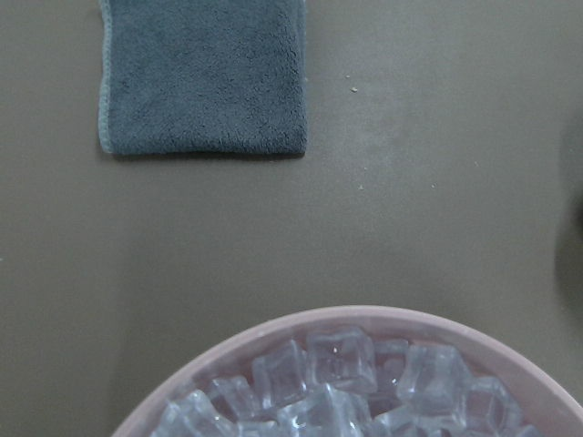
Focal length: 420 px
Prompt: Give the 3D distance separating the surface at (562, 228) and the surface at (397, 99). Measure in inches.
Response: ~5.3 in

Prompt: How far away does the surface at (562, 228) sit from the point where this was shot, in inches?
Response: About 10.6 in.

Prompt: Which is the more distant of the surface at (376, 235) and the surface at (416, 404)?
Response: The surface at (376, 235) is further.

Prompt: For my depth test, please say which of the surface at (136, 102) and the surface at (167, 407) is the farther object.
Response: The farther one is the surface at (136, 102).

